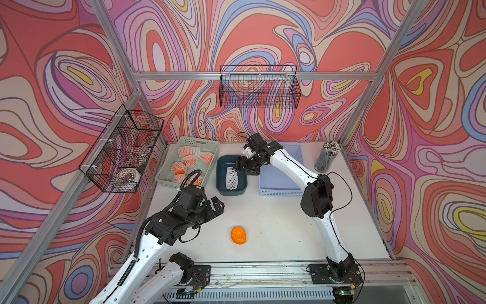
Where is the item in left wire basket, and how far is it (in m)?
(128, 177), 0.715 m
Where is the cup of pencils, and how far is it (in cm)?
(330, 149), 94.1 cm
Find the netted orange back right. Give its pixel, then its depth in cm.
(206, 157), 107.1 cm
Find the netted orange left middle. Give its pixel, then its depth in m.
(178, 166), 1.010 m
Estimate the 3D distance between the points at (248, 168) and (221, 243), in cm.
35.8
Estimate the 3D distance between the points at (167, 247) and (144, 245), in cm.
5.4
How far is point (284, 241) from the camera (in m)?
0.836
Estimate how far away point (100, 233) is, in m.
0.722
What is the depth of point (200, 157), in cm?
109.3
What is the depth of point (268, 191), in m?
0.933
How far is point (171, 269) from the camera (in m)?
0.613
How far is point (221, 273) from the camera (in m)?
0.764
